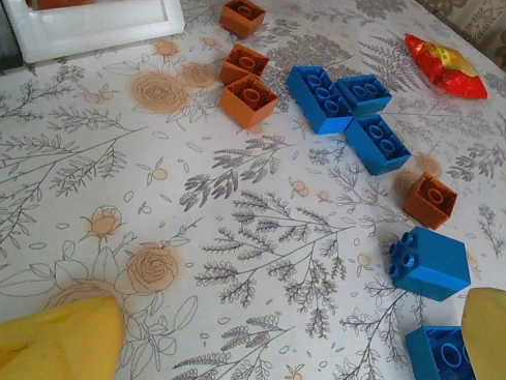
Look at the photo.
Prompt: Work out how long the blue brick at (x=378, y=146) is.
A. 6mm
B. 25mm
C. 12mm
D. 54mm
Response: D

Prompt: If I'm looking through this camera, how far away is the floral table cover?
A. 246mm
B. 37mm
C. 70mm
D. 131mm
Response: A

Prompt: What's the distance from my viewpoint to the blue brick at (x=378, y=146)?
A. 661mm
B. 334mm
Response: B

